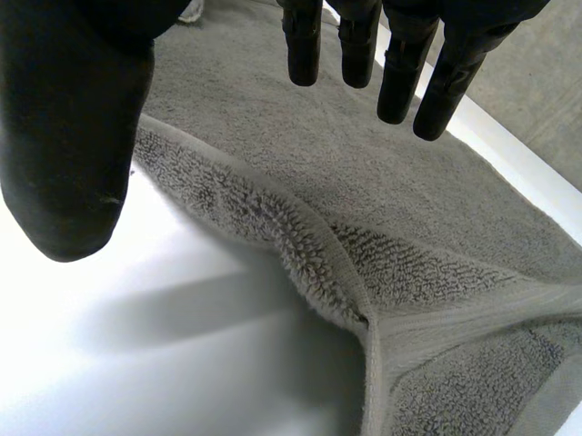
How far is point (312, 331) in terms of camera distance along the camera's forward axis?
16.9cm

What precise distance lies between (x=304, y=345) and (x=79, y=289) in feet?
0.321

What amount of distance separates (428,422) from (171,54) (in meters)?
0.305

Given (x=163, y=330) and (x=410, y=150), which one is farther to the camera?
(x=410, y=150)

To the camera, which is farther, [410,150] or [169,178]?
[410,150]

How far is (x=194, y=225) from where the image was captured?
0.585ft

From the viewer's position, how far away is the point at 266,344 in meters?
0.158

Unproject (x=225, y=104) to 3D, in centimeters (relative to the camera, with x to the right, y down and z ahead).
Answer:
(-4.7, -8.3, 27.1)

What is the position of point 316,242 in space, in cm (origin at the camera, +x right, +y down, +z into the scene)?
(0.9, 0.9, 11.0)

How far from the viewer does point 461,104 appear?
24.92 inches

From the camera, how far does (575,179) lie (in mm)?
575

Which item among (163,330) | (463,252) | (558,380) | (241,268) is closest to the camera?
(163,330)

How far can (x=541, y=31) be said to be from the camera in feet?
1.963

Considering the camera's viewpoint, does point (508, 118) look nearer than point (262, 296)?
No

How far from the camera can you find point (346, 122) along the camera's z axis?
0.336 meters

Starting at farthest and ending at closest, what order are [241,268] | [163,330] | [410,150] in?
1. [410,150]
2. [241,268]
3. [163,330]

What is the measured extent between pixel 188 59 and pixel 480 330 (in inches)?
11.45

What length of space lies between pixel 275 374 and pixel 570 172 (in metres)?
0.650

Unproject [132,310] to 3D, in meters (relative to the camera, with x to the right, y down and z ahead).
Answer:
(-0.063, 0.039, 0.145)

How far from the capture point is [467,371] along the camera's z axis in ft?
0.629

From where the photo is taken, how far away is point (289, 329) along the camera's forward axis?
166 millimetres

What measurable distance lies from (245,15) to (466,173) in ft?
1.024

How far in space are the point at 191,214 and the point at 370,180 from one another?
0.156 metres
